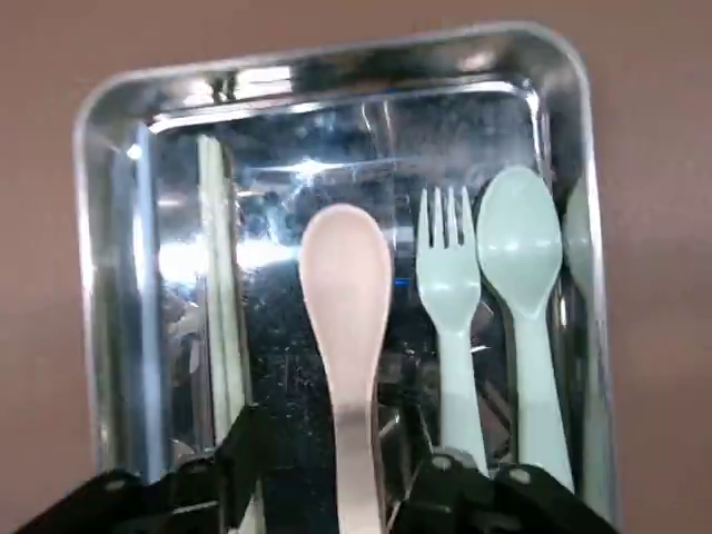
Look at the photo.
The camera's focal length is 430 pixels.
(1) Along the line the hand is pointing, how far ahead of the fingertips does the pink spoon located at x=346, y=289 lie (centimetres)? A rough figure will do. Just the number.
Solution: 2
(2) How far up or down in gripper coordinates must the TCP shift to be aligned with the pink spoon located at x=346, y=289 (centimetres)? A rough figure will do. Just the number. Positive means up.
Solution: 4
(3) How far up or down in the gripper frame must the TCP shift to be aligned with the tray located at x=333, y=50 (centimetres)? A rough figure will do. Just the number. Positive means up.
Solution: 14
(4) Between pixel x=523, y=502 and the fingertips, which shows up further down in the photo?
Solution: Pixel x=523, y=502.
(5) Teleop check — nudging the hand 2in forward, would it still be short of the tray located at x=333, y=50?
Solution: No.
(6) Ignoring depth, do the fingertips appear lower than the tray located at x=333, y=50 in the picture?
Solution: Yes.
